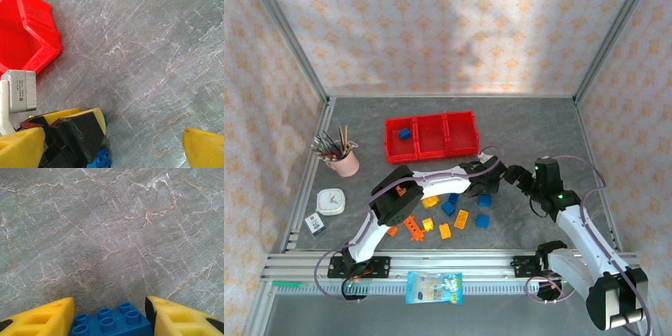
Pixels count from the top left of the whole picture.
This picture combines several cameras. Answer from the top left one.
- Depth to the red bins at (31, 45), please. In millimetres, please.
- 353 millimeters
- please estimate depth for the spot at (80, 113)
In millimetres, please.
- 166 millimeters
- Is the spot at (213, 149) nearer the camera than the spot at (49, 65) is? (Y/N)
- Y
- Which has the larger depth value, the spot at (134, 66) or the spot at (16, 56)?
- the spot at (16, 56)
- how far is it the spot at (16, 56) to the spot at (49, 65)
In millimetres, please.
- 76 millimeters
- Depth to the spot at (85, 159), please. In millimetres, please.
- 150 millimeters
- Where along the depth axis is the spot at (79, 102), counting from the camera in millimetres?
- 254 millimeters
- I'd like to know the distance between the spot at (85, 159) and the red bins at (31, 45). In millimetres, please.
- 328 millimeters
